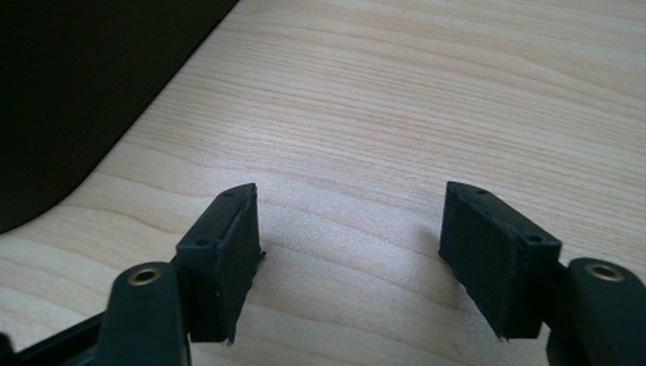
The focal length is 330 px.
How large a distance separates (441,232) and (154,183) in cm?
10.0

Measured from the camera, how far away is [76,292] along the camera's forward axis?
9.9 cm

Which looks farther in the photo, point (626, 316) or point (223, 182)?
point (223, 182)

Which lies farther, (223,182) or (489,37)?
(489,37)

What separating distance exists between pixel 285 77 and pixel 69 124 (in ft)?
0.271

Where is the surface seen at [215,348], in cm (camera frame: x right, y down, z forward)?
(-2.9, 4.6, 9.1)

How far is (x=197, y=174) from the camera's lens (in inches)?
4.77

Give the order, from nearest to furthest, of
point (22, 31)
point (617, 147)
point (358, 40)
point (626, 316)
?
point (626, 316), point (22, 31), point (617, 147), point (358, 40)

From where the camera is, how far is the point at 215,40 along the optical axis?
0.530ft

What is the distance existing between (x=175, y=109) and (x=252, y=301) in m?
0.087

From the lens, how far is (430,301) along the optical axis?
9.8 centimetres

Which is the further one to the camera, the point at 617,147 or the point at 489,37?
the point at 489,37

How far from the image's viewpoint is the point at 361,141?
0.129m

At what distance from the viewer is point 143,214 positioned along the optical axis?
0.113 metres

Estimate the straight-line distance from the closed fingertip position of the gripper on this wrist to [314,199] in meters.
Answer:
0.012

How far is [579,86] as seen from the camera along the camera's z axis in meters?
0.144

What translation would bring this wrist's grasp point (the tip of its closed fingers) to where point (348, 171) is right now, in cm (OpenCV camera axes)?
(0.1, -1.1, 0.9)

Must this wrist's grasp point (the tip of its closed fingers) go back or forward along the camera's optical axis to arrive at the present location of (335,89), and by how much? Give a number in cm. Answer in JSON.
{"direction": "forward", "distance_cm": 3.1}

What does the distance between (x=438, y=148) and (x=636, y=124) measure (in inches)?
3.27

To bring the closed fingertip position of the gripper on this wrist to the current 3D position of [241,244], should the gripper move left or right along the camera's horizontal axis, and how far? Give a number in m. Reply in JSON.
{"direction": "left", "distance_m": 0.027}

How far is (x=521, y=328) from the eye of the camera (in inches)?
2.64

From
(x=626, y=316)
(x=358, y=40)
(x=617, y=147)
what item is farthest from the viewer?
(x=358, y=40)

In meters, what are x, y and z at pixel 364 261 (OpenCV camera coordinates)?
(0.013, 0.025, 0.104)

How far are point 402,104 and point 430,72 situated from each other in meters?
0.025

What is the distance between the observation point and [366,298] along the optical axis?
9.8 cm

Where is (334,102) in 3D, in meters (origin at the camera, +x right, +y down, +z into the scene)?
(0.005, -0.033, 0.139)

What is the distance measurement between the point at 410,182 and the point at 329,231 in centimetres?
3.5
